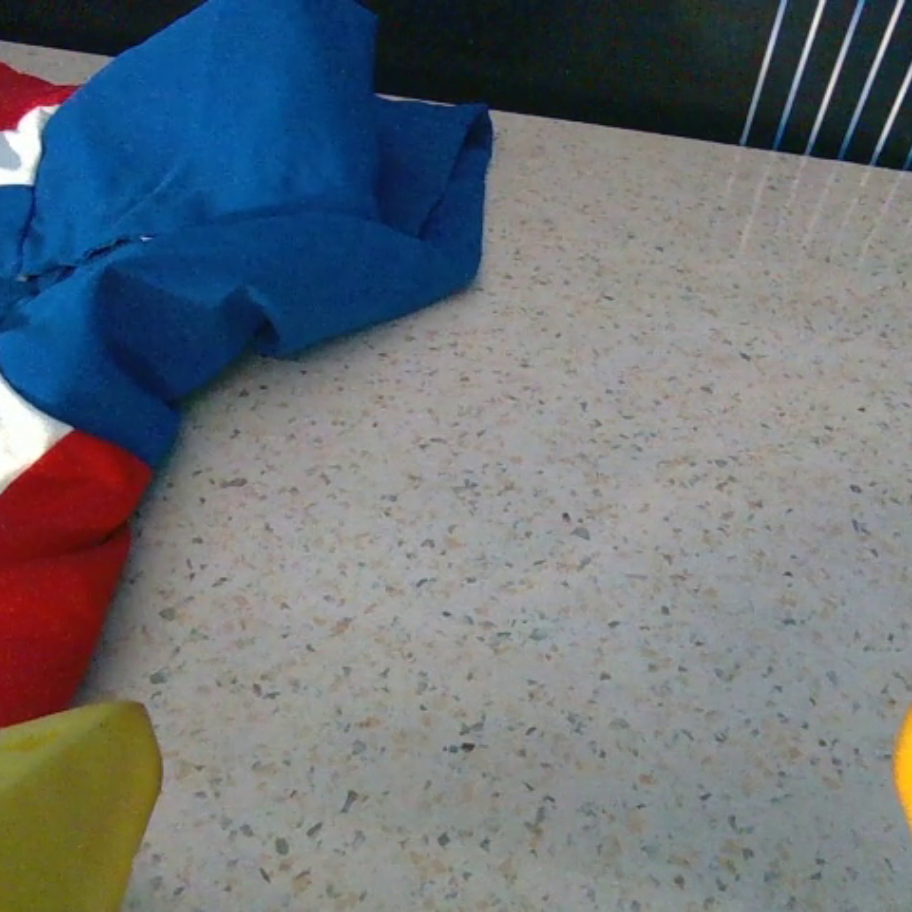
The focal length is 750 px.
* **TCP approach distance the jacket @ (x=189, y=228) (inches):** 6.3
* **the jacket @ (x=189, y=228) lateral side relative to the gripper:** left
